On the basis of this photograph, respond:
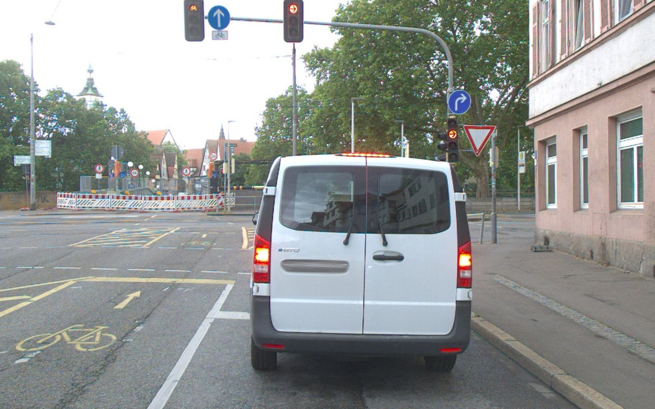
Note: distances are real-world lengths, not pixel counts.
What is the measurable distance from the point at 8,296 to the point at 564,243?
1256 cm

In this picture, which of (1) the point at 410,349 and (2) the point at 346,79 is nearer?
(1) the point at 410,349

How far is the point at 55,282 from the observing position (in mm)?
11347

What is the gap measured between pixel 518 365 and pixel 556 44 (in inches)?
500

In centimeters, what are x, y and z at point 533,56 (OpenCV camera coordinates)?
(585, -400, 1951)

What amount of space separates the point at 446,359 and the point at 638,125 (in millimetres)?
9595

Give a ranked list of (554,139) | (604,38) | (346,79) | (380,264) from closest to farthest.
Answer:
1. (380,264)
2. (604,38)
3. (554,139)
4. (346,79)

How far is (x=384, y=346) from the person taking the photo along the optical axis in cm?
536

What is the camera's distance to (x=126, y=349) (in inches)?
270

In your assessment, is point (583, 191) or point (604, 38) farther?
point (583, 191)

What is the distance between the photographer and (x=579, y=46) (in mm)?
16116

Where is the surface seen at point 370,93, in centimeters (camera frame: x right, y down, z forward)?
(267, -653, 4249)

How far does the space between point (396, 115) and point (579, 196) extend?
26487 mm

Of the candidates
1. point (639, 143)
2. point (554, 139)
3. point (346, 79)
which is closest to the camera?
point (639, 143)

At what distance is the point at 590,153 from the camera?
1515cm

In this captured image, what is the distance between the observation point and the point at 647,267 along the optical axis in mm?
12408

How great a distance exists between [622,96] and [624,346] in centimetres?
764

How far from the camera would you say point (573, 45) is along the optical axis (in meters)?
16.2

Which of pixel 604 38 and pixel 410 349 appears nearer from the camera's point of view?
pixel 410 349

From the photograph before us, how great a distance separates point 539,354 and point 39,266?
10225 mm

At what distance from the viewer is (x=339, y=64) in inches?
1777

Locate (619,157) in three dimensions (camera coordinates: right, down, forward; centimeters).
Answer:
(598, -92, 1405)

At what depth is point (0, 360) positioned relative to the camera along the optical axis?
634 centimetres
